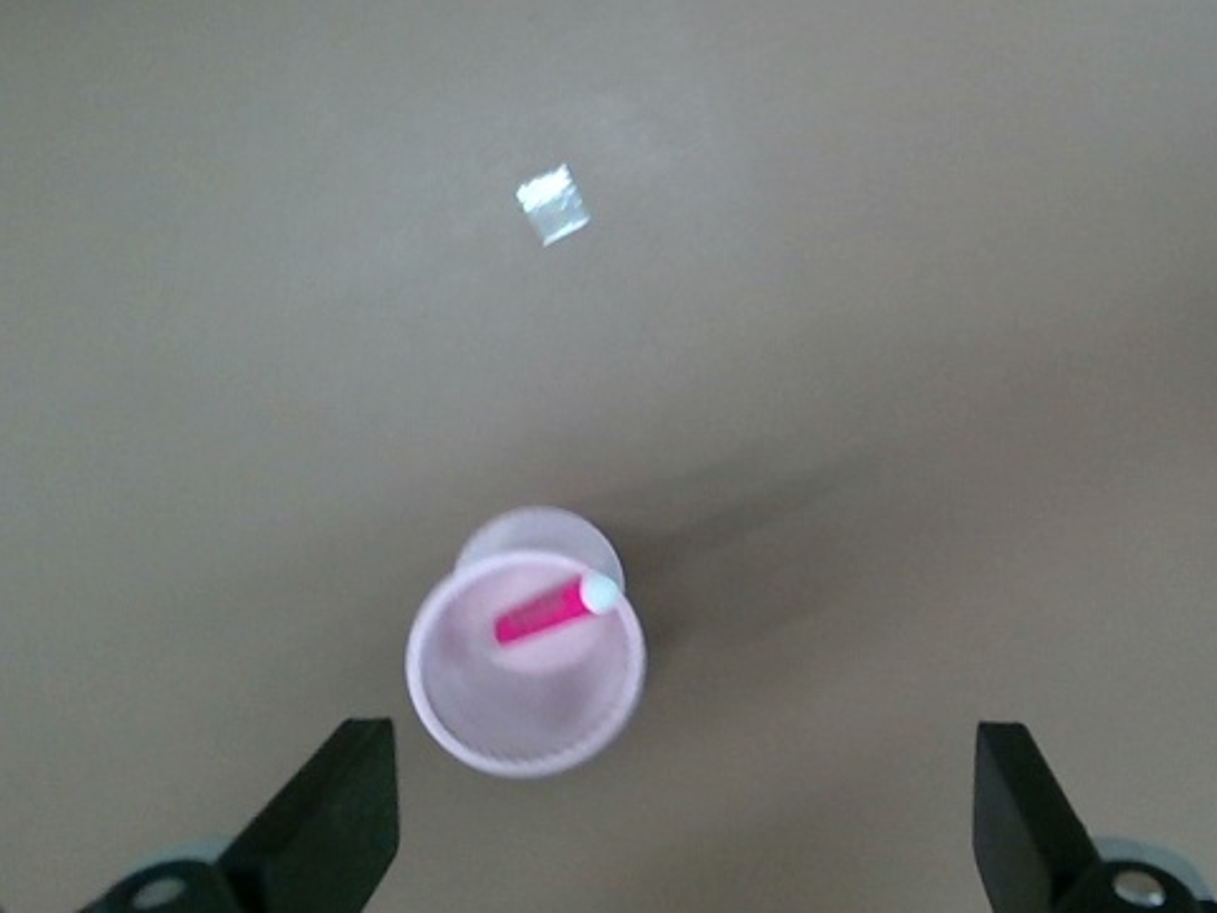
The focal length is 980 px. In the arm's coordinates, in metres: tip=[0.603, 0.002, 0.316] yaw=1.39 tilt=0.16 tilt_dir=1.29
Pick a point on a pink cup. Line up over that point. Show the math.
Pink cup: pixel (527, 709)
Where the gripper would land: (628, 429)
Gap right in the picture ≈ -0.050 m
Gap up in the picture ≈ -0.116 m
Picture right, in the arm's axes = (cos(yaw), sin(yaw)) = (cos(1.39), sin(1.39)) = (0.180, 0.984)
Picture up, in the arm's axes = (-sin(yaw), cos(yaw)) = (-0.984, 0.180)
Move = gap right · picture right + gap up · picture up = -0.050 · (0.180, 0.984) + (-0.116) · (-0.984, 0.180) = (0.105, -0.070) m
Goal = tip + move = (0.603, 0.002) + (0.105, -0.070) = (0.708, -0.068) m
Distance to move = √(0.105² + (-0.070)²) = 0.126 m
Already lined up (within 0.02 m)? 0.126 ≥ 0.02, so no
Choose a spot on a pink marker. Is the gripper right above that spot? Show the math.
Pink marker: pixel (588, 595)
Where the gripper would land: (628, 429)
Gap right in the picture ≈ -0.020 m
Gap up in the picture ≈ -0.049 m
Picture right, in the arm's axes = (cos(yaw), sin(yaw)) = (cos(1.39), sin(1.39)) = (0.180, 0.984)
Picture up, in the arm's axes = (-sin(yaw), cos(yaw)) = (-0.984, 0.180)
Move = gap right · picture right + gap up · picture up = -0.020 · (0.180, 0.984) + (-0.049) · (-0.984, 0.180) = (0.045, -0.028) m
Goal = tip + move = (0.603, 0.002) + (0.045, -0.028) = (0.648, -0.026) m
Distance to move = √(0.045² + (-0.028)²) = 0.053 m
Lined up (within 0.02 m)? 0.053 ≥ 0.02, so no
